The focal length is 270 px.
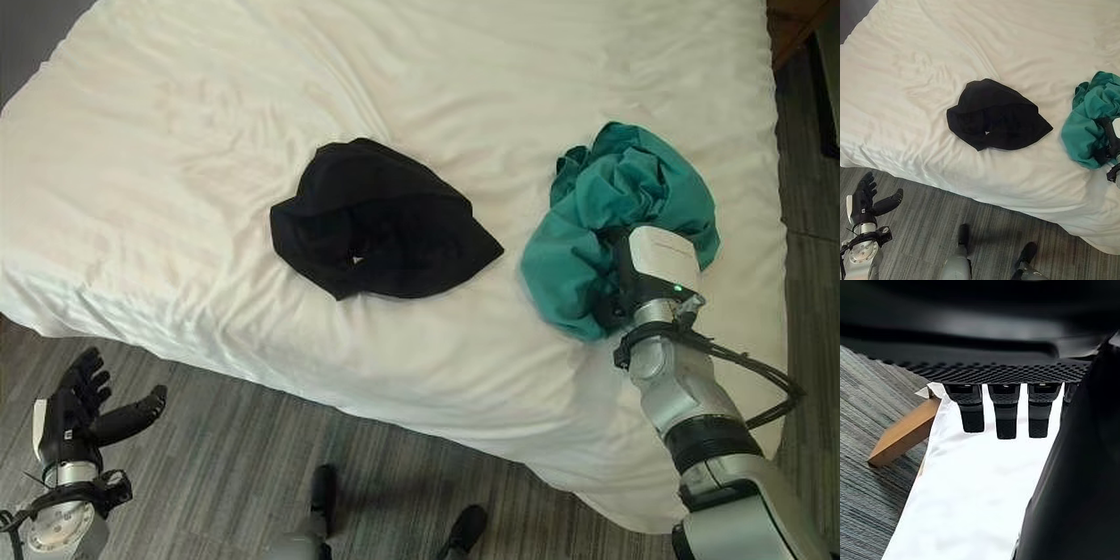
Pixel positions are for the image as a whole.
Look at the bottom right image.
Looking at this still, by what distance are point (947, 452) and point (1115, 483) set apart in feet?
1.159

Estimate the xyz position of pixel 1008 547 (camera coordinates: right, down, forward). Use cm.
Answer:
(2.6, 12.0, 24.8)

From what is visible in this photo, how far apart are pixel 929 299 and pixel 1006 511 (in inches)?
10.09

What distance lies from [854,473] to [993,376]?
75.2 cm

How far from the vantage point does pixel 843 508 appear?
69.3cm

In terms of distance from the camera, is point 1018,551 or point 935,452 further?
point 935,452

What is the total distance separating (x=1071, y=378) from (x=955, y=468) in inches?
11.53

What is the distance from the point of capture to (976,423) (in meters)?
0.163

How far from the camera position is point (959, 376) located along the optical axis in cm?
8.9

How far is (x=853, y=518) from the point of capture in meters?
0.697

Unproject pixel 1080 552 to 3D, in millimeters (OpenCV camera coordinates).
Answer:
(26, 35, 67)

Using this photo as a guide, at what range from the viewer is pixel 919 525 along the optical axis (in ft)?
1.068

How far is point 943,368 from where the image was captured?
7.9cm

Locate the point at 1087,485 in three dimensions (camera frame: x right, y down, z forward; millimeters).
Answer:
(25, 16, 61)

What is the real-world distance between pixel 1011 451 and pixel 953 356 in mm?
278

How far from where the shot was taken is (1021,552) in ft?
0.280

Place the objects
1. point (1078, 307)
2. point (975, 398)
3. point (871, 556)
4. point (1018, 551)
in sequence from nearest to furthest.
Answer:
point (1078, 307) < point (1018, 551) < point (975, 398) < point (871, 556)

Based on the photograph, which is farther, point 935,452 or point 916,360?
point 935,452

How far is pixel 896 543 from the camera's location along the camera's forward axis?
326mm

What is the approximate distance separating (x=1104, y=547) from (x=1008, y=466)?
0.848ft

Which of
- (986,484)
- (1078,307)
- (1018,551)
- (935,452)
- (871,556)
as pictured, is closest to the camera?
(1078,307)

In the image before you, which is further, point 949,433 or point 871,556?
point 871,556

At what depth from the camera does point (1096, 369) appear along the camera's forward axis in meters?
0.059
